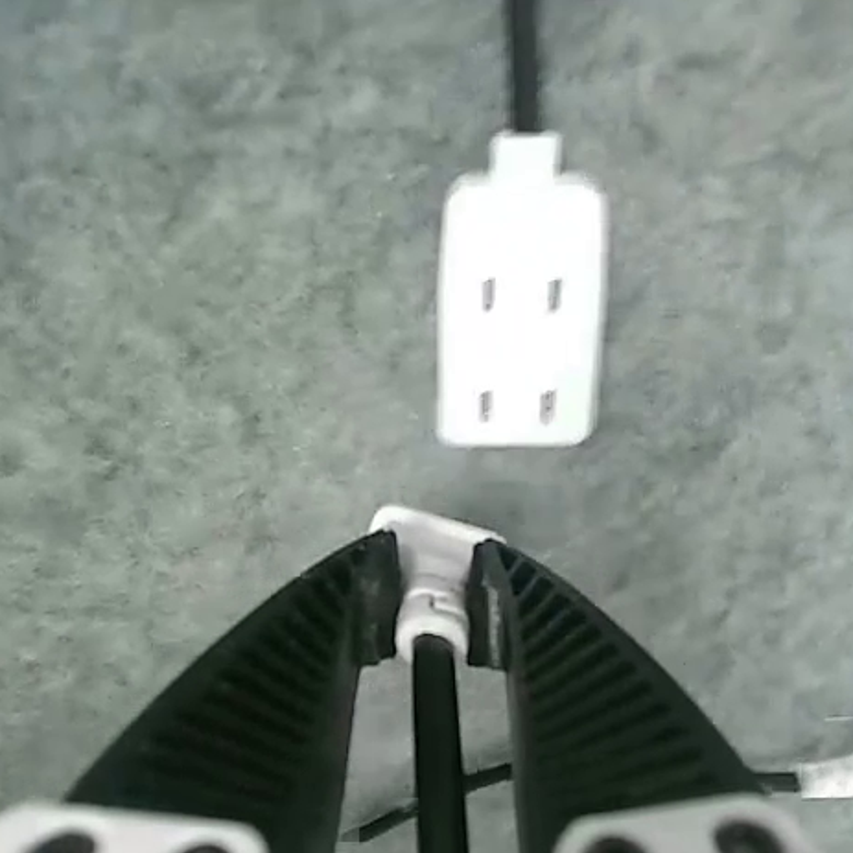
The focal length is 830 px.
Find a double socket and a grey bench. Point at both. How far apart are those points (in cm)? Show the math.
Double socket: pixel (518, 319), depth ~ 15.1 cm
Grey bench: pixel (111, 264), depth ~ 15.8 cm
Offset in the image plane ~ 7.8 cm
Depth offset = 15.8 - 15.1 = 0.7 cm
Distance = sqrt(offset in the image plane**2 + depth offset**2) = sqrt(7.8**2 + 0.7**2) = 7.8 cm
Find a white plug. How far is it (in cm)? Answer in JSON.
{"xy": [426, 546], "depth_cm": 14.1}
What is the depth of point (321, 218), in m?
0.16
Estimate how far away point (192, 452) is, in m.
0.18
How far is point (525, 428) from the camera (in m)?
0.16
